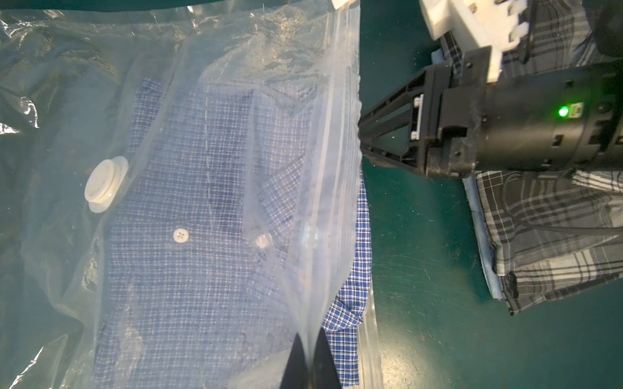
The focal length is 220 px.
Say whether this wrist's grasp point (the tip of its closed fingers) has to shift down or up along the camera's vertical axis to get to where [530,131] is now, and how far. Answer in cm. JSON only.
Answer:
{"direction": "up", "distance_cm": 8.5}

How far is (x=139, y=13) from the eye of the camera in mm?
244

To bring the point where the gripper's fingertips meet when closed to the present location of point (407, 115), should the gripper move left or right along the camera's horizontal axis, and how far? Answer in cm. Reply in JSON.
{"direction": "right", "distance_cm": 7.0}

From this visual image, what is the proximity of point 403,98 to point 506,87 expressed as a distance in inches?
2.23

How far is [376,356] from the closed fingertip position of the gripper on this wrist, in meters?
0.185

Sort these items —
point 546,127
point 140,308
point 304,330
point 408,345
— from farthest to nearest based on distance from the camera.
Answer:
point 408,345
point 140,308
point 546,127
point 304,330

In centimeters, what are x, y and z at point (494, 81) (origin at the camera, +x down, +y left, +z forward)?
(-6.7, -11.5, 13.5)

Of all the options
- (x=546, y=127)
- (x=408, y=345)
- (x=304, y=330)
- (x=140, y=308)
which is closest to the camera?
(x=304, y=330)

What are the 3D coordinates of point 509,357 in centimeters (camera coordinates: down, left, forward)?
(16.7, -22.3, 24.1)

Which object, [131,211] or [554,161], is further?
[131,211]

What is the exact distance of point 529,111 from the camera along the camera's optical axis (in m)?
0.121

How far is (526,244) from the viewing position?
0.775ft

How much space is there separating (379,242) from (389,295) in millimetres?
54

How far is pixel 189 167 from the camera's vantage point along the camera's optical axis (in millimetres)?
203

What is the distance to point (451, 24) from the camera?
0.485ft

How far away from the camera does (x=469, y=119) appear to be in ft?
0.391

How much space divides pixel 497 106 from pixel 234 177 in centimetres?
19.8

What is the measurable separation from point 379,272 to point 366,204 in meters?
0.071

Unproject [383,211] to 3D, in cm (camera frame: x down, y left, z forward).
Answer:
(1.6, -8.3, 24.4)

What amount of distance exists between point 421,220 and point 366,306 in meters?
0.108

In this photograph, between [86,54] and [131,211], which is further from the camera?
[86,54]

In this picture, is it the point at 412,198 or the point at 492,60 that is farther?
the point at 412,198

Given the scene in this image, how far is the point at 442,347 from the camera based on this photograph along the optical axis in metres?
0.235

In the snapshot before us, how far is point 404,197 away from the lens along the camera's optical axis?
9.76 inches

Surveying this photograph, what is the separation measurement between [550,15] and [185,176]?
0.423 m

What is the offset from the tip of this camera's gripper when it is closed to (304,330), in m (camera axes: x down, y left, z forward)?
(-0.002, 0.002, -0.012)

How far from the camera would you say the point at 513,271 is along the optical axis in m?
0.234
